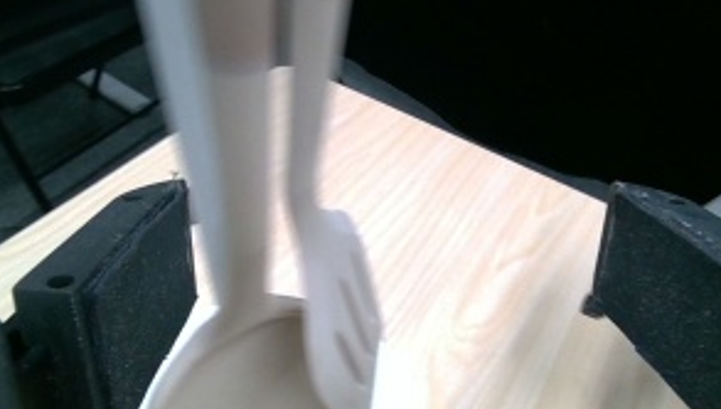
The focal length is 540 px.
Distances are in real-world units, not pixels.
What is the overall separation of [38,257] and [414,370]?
0.310 m

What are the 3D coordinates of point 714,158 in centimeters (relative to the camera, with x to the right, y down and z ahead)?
(75.5, -9.7, 113.4)

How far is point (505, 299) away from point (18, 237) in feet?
1.321

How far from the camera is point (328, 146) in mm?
554

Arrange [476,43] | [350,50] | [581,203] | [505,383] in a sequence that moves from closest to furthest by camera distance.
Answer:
[505,383] < [581,203] < [476,43] < [350,50]

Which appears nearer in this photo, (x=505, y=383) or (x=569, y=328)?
(x=505, y=383)

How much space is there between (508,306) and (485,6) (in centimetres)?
97.2

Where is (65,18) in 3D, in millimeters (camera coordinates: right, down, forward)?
(-597, -376, 1077)

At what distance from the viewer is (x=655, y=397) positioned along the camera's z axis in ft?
1.257

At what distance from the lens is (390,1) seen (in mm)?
1373

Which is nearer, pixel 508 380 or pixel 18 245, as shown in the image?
pixel 508 380

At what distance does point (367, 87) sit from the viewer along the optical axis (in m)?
1.623

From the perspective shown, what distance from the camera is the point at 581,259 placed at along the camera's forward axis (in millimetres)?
472

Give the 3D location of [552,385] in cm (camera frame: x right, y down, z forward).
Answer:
(13.9, 13.1, 38.3)

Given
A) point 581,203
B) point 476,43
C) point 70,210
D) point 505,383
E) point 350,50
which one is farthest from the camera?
point 350,50

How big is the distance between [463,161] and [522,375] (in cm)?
23.9

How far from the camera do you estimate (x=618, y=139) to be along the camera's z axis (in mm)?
1226

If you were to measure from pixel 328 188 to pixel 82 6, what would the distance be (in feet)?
2.997

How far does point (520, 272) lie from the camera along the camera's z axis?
1.499ft

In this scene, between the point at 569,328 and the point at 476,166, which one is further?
the point at 476,166

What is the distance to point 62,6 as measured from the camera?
110.6 centimetres

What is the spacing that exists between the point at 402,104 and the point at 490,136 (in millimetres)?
288

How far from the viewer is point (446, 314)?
1.375 feet
